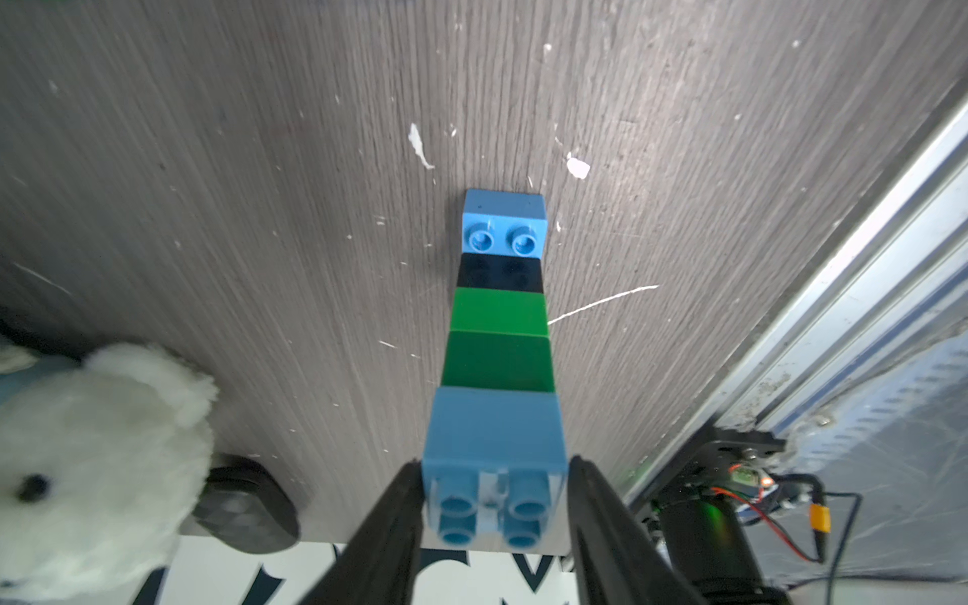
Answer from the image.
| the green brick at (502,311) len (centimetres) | 3.1 |
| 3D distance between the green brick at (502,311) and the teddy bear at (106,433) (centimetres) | 22.8 |
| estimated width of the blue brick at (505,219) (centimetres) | 3.1 |
